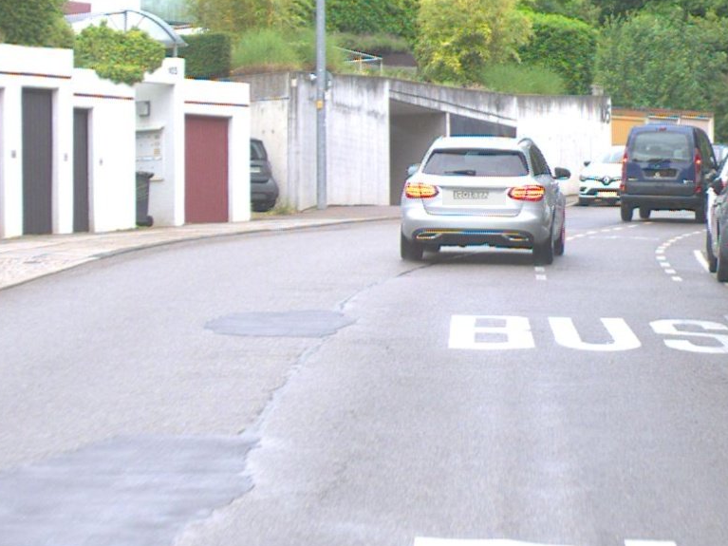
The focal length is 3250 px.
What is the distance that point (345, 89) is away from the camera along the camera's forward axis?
219 feet

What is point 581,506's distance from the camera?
44.6ft

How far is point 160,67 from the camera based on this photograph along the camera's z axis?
5395cm

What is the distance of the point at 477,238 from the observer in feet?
123

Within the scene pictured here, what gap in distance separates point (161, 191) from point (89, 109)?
457 cm

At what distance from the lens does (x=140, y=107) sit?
53753 millimetres

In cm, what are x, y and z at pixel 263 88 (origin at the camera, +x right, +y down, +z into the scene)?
(-191, -348, 6199)

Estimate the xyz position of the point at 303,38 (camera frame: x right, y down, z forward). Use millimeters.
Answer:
(-1260, -4855, 67757)

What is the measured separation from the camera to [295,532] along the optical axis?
12.5 metres

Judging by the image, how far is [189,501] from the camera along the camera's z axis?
13.6 m

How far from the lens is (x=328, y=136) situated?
6591 centimetres

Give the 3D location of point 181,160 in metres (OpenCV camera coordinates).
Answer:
(-3.19, -1.96, 57.15)

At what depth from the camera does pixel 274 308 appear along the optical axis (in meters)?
26.7
